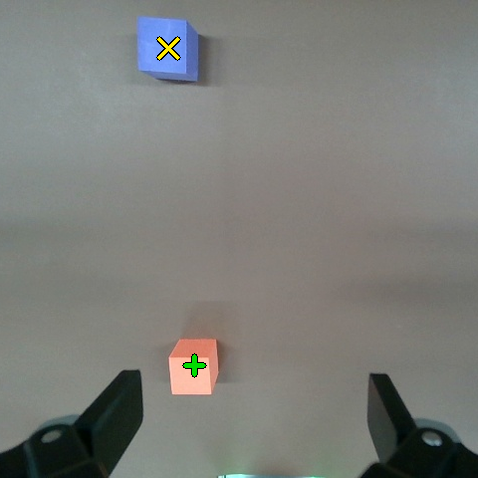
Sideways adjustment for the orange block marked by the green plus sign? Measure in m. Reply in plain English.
0.12 metres left or so.

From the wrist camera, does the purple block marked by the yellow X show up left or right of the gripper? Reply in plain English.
I'd say left.

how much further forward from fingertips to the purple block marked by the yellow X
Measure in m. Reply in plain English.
0.33 metres in the pointing direction.

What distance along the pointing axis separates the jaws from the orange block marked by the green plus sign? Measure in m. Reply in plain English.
Still 0.39 metres.

